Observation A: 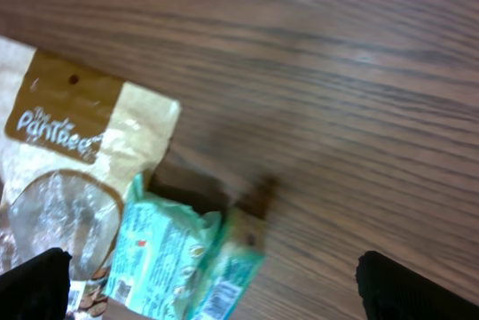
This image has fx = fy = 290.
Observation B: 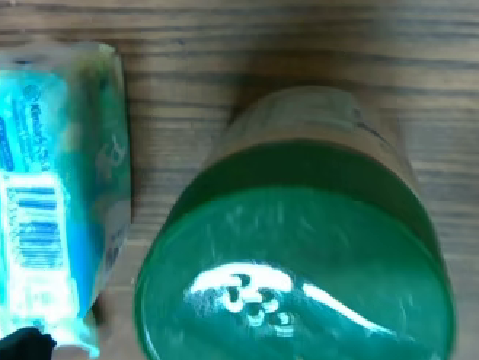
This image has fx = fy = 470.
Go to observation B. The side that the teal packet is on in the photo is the left.
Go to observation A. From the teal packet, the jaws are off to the right as seen in the photo.
